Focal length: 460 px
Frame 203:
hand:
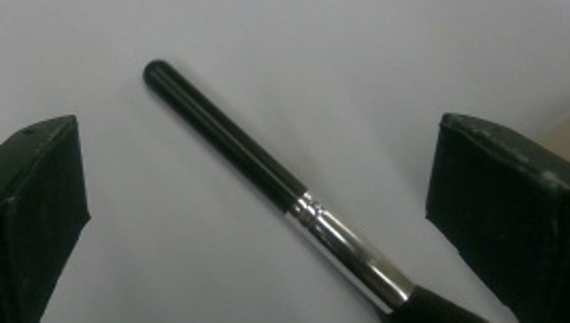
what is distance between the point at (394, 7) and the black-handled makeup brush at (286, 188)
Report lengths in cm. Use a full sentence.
Going straight from the point at (394, 7) to the black-handled makeup brush at (286, 188) covers 8.3 centimeters.
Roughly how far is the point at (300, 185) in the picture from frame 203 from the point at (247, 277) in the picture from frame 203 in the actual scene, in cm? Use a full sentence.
The direct distance between the point at (300, 185) in the picture from frame 203 and the point at (247, 277) in the picture from frame 203 works out to 3.7 centimeters.
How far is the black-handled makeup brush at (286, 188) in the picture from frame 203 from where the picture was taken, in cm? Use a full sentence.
The black-handled makeup brush at (286, 188) in the picture from frame 203 is at a depth of 15.8 centimeters.
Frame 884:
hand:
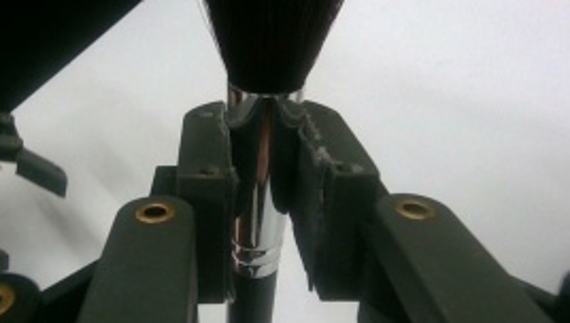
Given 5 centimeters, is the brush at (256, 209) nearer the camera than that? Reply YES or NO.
NO
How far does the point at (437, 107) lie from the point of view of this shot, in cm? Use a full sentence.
From the viewpoint of this photo, the point at (437, 107) is 32.0 centimeters away.
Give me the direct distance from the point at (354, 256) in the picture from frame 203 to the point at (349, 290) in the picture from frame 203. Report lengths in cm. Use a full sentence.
The point at (354, 256) in the picture from frame 203 and the point at (349, 290) in the picture from frame 203 are 1.5 centimeters apart.
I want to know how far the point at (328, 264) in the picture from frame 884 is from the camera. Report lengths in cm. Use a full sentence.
The camera is separated from the point at (328, 264) in the picture from frame 884 by 8.5 centimeters.
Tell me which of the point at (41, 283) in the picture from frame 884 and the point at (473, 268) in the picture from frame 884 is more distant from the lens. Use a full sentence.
From the camera's viewpoint, the farther of the point at (41, 283) in the picture from frame 884 and the point at (473, 268) in the picture from frame 884 is the point at (41, 283) in the picture from frame 884.
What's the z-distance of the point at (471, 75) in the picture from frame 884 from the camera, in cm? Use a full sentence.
The point at (471, 75) in the picture from frame 884 appears at a camera distance of 32.8 centimeters.
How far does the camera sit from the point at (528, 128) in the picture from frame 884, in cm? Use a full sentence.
The distance between the lens and the point at (528, 128) in the picture from frame 884 is 28.9 centimeters.
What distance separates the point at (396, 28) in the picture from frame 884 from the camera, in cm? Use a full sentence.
Measured from the camera, the point at (396, 28) in the picture from frame 884 is 38.2 centimeters away.
